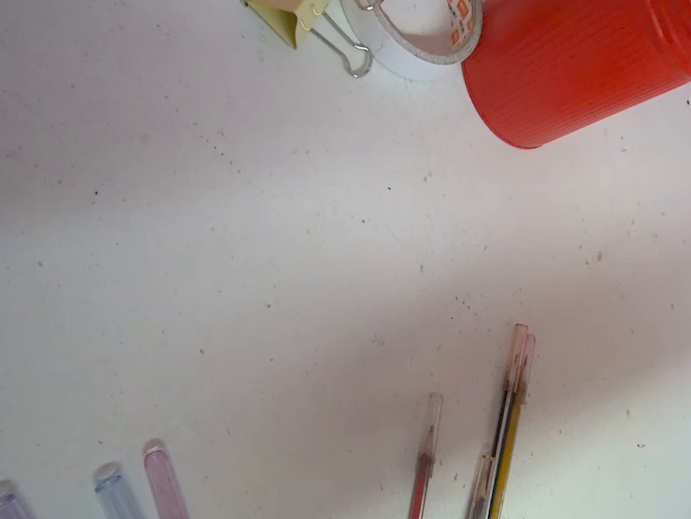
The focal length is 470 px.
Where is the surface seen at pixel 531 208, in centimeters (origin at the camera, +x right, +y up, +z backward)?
(14.4, 3.7, -34.1)

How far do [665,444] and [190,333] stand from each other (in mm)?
422

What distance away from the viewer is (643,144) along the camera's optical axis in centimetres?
41.4

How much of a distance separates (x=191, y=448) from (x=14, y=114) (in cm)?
14.7

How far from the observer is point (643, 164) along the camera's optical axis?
410 mm

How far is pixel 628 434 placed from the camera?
363 mm

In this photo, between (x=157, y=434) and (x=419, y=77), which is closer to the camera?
(x=157, y=434)

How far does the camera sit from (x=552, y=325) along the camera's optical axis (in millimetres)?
337

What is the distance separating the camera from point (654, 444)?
1.237 feet

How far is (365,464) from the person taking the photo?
266 millimetres

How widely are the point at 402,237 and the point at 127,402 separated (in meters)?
0.16

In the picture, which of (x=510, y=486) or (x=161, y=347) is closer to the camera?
(x=161, y=347)

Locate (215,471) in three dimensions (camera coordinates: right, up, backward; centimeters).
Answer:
(-5.8, -9.4, -23.8)

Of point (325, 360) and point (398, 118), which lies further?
point (398, 118)

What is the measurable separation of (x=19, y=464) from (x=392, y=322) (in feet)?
0.56

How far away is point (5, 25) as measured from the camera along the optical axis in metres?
0.23

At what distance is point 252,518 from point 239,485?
0.057 feet

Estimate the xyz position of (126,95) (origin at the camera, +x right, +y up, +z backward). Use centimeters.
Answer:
(-9.2, 6.8, -24.4)

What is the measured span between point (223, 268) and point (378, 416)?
0.11 metres

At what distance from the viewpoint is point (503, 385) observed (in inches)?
12.26

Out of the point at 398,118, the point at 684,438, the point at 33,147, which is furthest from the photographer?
the point at 684,438

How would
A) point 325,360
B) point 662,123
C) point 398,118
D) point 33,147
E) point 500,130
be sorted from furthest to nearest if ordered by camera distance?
1. point 662,123
2. point 500,130
3. point 398,118
4. point 325,360
5. point 33,147

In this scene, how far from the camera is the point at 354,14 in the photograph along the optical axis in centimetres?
28.4
